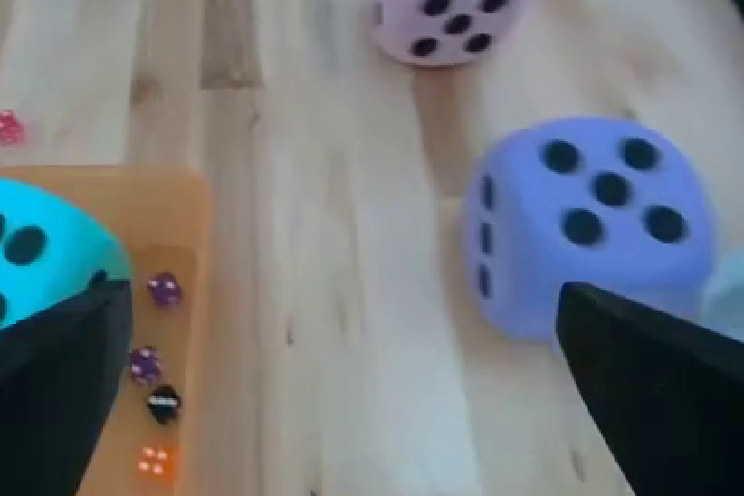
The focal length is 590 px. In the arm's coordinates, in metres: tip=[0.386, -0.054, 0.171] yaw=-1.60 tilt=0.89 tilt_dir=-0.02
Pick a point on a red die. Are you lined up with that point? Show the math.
Red die: pixel (8, 127)
Spot straight below the gripper: (317, 451)
Offset right in the image ≈ -0.179 m
Offset up in the image ≈ 0.174 m
Image right, in the arm's axes = (cos(yaw), sin(yaw)) = (cos(-1.60), sin(-1.60)) = (-0.029, -1.000)
Image up, in the arm's axes = (-sin(yaw), cos(yaw)) = (1.000, -0.029)
Move = offset right × image right + offset up × image up = -0.179 × (-0.029, -1.000) + 0.174 × (1.000, -0.029) = (0.179, 0.174) m
Target = tip + move = (0.386, -0.054) + (0.179, 0.174) = (0.565, 0.120) m
Length of the move = √(0.179² + 0.174²) = 0.250 m
Lined up (within 0.02 m)? 0.250 ≥ 0.02, so no
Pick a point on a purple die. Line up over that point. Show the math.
Purple die: pixel (587, 203)
Spot straight below the gripper: (317, 451)
Offset right in the image ≈ 0.107 m
Offset up in the image ≈ 0.081 m
Image right, in the arm's axes = (cos(yaw), sin(yaw)) = (cos(-1.60), sin(-1.60)) = (-0.029, -1.000)
Image up, in the arm's axes = (-sin(yaw), cos(yaw)) = (1.000, -0.029)
Move = offset right × image right + offset up × image up = 0.107 × (-0.029, -1.000) + 0.081 × (1.000, -0.029) = (0.078, -0.109) m
Target = tip + move = (0.386, -0.054) + (0.078, -0.109) = (0.464, -0.163) m
Length of the move = √(0.078² + (-0.109)²) = 0.134 m
Already lined up (within 0.02 m)? 0.134 ≥ 0.02, so no
